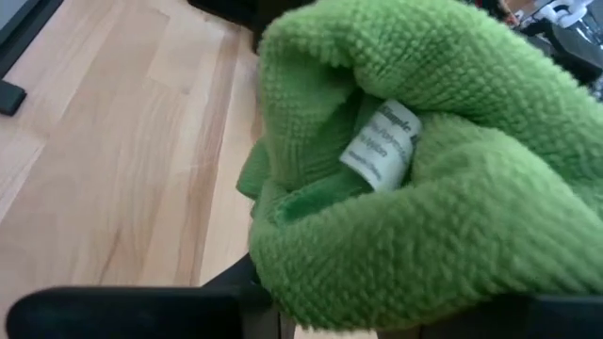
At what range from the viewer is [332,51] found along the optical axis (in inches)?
2.50

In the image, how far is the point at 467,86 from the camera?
61mm

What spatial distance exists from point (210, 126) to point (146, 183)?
0.325ft

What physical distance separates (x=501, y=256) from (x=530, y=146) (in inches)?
1.04

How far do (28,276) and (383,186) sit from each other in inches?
9.53

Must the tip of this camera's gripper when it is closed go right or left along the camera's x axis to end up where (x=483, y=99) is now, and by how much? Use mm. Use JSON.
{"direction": "right", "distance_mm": 25}

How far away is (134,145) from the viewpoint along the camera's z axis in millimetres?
276

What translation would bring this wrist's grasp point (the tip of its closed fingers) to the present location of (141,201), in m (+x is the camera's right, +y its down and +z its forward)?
(-0.148, 0.007, 0.150)

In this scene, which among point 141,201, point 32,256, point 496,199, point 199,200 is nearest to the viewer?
point 496,199

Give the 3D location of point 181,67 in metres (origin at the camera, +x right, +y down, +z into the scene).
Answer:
(-0.139, -0.119, 0.349)

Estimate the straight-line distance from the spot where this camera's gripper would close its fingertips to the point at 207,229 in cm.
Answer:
20.5

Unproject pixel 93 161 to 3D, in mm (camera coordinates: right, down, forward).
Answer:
(-172, -8, 249)

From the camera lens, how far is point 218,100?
0.362 metres

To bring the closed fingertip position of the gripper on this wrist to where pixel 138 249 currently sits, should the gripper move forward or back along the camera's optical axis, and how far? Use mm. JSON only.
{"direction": "forward", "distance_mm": 133}

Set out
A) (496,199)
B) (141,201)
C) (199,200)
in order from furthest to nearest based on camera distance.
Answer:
(199,200)
(141,201)
(496,199)

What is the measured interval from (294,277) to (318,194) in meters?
0.020

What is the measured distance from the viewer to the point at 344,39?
6.2 cm

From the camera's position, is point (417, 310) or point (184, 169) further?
point (184, 169)

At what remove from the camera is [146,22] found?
346 millimetres

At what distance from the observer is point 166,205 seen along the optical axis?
27.0 cm

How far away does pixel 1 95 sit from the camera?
225 millimetres

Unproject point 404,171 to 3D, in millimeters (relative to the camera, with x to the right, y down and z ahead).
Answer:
(23, 0, 68)

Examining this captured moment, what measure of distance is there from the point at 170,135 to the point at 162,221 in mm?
90

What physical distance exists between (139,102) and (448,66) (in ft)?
1.007

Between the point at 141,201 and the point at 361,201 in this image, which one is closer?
the point at 361,201

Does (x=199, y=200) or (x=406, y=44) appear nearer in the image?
(x=406, y=44)

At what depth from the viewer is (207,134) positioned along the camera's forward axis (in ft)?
1.087
